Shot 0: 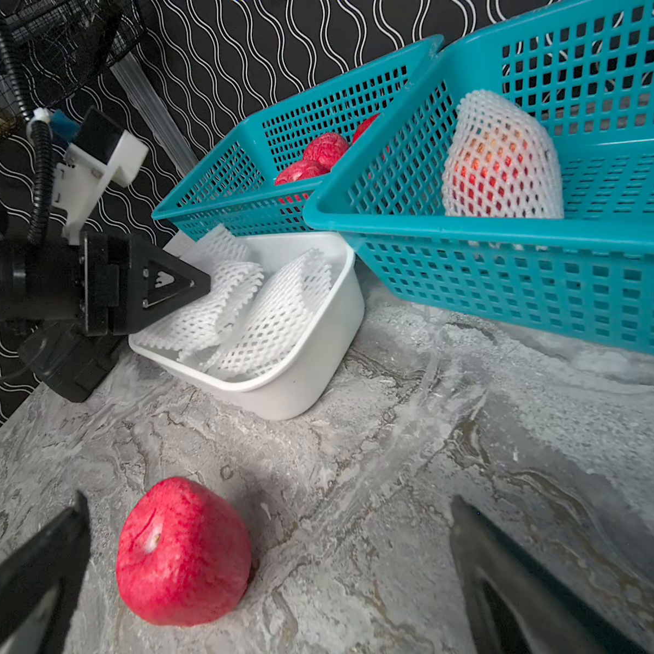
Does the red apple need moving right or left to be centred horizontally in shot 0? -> right
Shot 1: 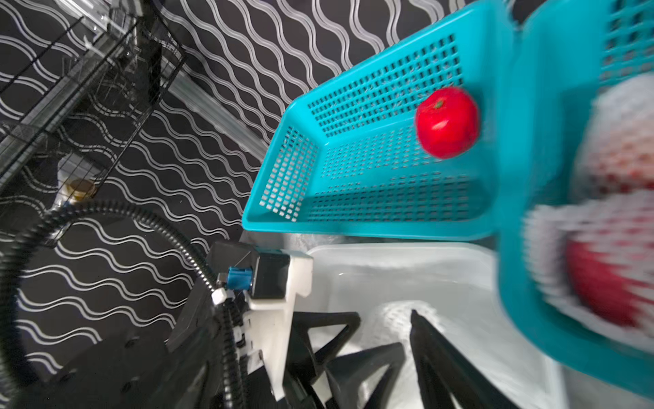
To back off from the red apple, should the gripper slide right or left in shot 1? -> left
